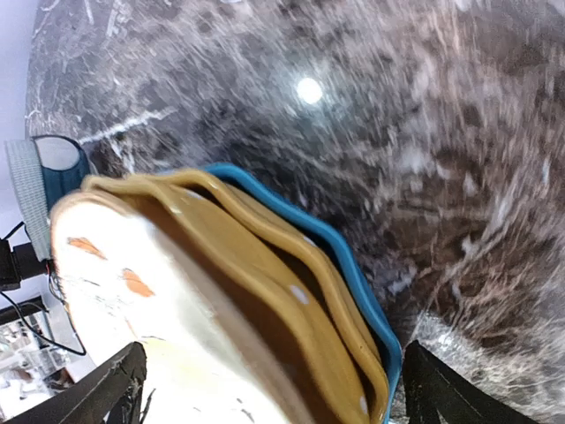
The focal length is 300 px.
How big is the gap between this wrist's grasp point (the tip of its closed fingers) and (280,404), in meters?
0.030

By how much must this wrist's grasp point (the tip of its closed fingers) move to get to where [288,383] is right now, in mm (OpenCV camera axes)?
(3, -10, -28)

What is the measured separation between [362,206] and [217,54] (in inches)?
4.28

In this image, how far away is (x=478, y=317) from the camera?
0.098 metres

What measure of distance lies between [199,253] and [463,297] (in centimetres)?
10.0

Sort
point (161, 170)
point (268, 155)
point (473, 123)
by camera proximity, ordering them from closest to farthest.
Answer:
point (473, 123)
point (268, 155)
point (161, 170)

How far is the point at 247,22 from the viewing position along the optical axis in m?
0.131

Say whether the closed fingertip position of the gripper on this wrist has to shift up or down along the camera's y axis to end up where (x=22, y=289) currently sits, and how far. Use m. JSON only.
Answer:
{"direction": "down", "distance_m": 0.139}

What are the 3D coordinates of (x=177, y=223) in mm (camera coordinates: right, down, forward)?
(-26, 3, 79)

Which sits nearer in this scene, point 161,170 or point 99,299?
point 99,299

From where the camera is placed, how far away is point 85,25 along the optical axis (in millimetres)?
236

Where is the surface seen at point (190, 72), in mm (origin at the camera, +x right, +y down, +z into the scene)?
(-49, -81, 159)

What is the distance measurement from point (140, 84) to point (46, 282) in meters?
0.602

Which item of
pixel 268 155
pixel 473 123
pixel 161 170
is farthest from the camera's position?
pixel 161 170

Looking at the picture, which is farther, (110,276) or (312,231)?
(110,276)

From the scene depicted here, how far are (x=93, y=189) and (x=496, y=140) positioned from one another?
14.8 centimetres

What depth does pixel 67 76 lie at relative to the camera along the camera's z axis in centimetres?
27.5

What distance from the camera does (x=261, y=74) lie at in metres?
0.133

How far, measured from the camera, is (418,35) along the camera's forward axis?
91 mm

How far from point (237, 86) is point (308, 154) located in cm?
5.2

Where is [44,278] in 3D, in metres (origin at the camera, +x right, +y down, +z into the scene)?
(-0.528, 0.151, 0.547)

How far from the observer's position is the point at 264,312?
70mm

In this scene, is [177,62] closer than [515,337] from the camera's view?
No

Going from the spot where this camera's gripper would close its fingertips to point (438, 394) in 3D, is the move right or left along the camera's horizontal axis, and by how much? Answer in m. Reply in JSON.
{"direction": "right", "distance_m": 0.048}

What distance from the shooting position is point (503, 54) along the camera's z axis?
0.075 m

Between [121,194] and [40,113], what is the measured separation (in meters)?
0.450

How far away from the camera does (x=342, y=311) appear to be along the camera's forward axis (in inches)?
3.34
